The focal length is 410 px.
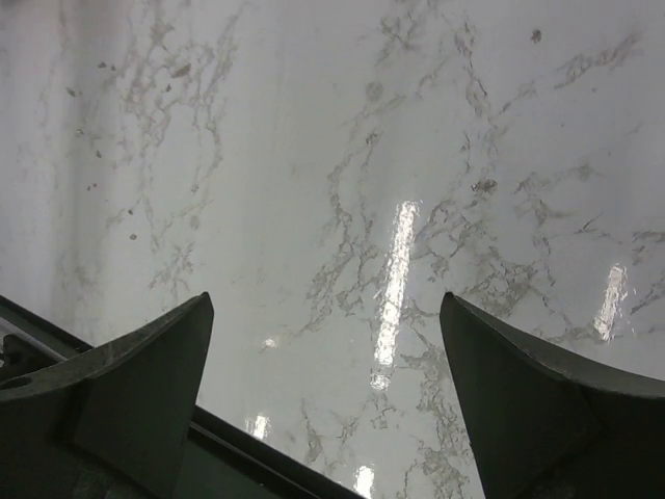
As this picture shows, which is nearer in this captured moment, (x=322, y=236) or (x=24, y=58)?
(x=322, y=236)

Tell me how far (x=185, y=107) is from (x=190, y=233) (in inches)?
4.40

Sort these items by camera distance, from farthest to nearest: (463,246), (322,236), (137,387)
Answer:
(322,236) → (463,246) → (137,387)

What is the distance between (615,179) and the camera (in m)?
0.202

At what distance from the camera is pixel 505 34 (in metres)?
0.224

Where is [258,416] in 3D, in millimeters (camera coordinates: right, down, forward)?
(-60, 138, 336)

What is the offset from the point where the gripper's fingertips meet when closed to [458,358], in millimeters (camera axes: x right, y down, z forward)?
(44, 14, -17)

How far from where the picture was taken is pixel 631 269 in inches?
7.90

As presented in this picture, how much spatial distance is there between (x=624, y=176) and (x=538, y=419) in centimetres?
17.3

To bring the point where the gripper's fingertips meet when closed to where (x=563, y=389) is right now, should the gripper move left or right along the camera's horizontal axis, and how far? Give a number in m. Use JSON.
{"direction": "right", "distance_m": 0.044}

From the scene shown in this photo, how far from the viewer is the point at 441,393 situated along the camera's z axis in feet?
0.835

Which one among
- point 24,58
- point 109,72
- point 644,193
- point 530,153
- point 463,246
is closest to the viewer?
point 644,193

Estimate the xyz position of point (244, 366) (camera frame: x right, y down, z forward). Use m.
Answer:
(-0.072, 0.097, 0.340)

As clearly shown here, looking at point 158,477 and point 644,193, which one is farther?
point 644,193

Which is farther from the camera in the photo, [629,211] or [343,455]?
[343,455]

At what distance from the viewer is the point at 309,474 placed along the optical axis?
315mm

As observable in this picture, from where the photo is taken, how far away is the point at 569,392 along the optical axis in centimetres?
7.1

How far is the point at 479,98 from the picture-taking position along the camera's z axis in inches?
9.16

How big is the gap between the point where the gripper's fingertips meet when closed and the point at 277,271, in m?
0.171

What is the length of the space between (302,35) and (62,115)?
337mm

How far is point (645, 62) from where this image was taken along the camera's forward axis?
19.3 centimetres

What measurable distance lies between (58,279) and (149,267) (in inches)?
7.06

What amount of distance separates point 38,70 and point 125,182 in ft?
0.723

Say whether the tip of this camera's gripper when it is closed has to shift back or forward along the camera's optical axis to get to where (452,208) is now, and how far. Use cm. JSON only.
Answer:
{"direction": "forward", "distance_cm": 9.5}

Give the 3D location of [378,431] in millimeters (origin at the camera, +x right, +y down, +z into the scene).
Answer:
(33, 125, 279)

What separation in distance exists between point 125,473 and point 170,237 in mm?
315

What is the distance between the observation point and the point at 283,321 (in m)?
0.316
